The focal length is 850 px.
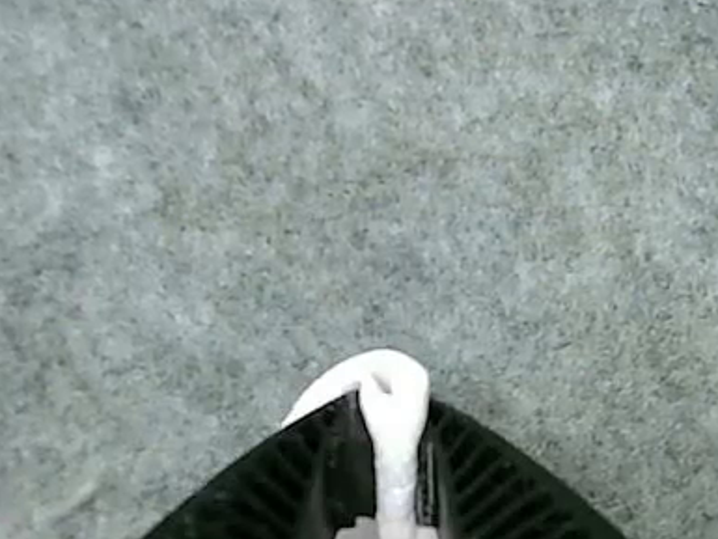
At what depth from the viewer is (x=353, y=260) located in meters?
0.150

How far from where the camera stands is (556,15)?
16.4 cm

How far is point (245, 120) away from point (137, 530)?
71mm

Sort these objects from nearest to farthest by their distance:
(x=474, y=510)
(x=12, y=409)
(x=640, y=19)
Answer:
(x=474, y=510) → (x=12, y=409) → (x=640, y=19)

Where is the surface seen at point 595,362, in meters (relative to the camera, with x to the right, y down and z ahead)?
(0.044, 0.017, 0.154)

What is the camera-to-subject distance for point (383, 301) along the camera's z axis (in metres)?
0.150

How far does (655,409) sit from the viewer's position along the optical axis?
155 mm

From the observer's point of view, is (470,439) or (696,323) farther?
(696,323)

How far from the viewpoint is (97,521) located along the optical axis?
138 mm

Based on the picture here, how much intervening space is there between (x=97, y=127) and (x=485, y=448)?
0.085 metres

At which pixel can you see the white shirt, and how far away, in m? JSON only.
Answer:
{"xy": [386, 390], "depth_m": 0.136}

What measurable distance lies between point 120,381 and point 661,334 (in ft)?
0.319

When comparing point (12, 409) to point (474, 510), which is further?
point (12, 409)

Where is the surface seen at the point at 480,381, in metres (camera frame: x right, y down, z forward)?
(0.022, 0.020, 0.150)

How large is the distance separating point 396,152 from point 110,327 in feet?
0.190

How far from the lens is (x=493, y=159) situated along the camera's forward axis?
0.516 feet

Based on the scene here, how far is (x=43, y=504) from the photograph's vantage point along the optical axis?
137mm

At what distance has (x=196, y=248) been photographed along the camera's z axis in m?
0.147
